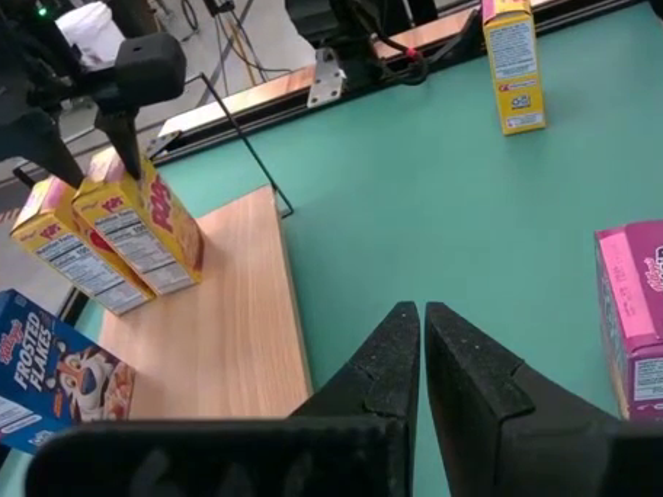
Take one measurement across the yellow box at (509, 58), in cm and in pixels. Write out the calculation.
Actual size ≈ 4.0 cm
Edges: (490, 62), (536, 55)
Apparent size = √((536 - 490)² + (62 - 55)²) = 47 px
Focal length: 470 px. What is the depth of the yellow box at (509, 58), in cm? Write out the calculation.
Depth = focal length × actual size / apparent size = 470 × 4.0 / 47 = 40.0 cm
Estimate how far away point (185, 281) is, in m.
0.442
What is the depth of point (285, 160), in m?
0.609
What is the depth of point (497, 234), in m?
0.406
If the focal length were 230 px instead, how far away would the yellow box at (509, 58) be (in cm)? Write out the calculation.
Depth = focal length × actual size / apparent size = 230 × 4.0 / 47 = 19.6 cm
